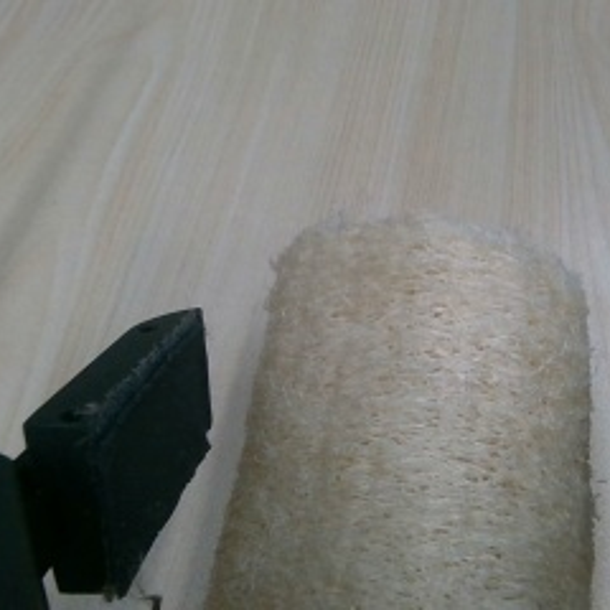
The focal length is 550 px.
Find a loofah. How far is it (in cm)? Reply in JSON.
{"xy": [410, 501], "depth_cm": 7.4}
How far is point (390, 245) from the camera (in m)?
0.090
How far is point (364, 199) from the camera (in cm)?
16.7
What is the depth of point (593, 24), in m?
0.198
